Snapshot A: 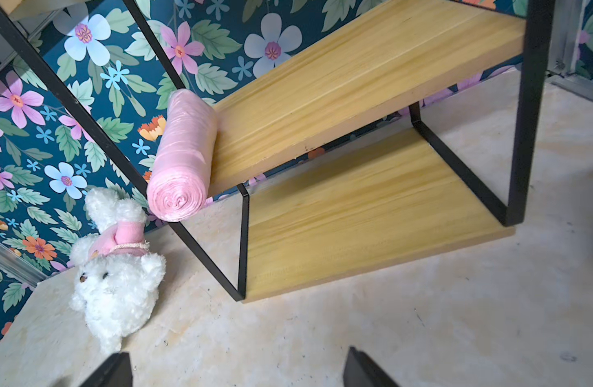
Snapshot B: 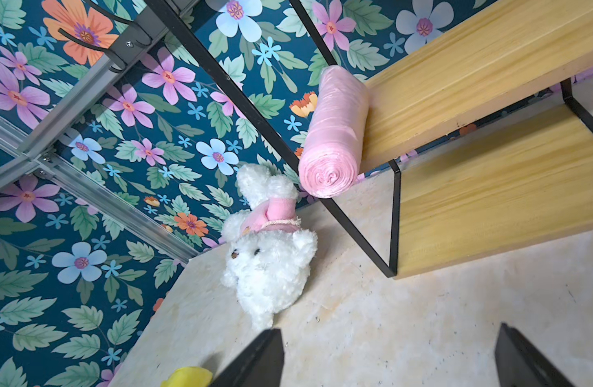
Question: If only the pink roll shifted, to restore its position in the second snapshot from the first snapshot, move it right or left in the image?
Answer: right

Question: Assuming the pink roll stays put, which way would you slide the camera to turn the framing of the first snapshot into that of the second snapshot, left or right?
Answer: left

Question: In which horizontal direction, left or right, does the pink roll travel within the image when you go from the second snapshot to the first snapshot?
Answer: left

